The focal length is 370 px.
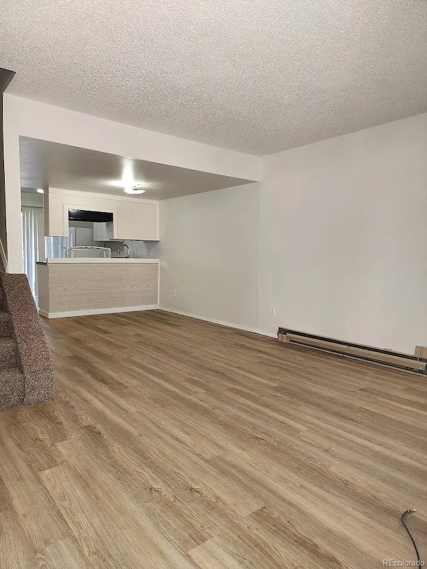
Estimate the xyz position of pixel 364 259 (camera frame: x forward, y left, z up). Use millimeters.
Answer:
(3895, -1571, 263)

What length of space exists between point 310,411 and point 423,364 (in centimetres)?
155

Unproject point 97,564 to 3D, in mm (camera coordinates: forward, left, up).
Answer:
(1288, 400, -963)

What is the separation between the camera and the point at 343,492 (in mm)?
1737

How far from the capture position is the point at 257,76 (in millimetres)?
2660

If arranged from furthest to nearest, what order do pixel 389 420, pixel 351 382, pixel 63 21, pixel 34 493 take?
pixel 351 382 → pixel 389 420 → pixel 63 21 → pixel 34 493

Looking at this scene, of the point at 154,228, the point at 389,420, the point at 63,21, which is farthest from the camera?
the point at 154,228

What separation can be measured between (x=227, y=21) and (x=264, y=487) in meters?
2.41

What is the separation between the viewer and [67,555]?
52.2 inches

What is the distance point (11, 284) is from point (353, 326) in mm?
3349

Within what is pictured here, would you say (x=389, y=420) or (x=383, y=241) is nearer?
(x=389, y=420)

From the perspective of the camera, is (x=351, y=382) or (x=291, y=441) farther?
(x=351, y=382)

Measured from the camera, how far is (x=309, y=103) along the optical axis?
3.13 metres

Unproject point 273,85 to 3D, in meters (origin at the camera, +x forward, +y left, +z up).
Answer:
(2.81, -0.45, 1.49)

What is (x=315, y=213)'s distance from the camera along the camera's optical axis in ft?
14.4

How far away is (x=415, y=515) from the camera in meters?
1.59

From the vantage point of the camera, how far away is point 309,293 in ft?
14.7

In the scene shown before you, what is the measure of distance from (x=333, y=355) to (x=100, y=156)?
3.28 metres

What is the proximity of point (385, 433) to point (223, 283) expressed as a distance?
3.65 meters

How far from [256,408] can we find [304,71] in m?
2.37

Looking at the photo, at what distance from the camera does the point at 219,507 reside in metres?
1.60

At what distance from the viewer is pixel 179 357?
3.93 m
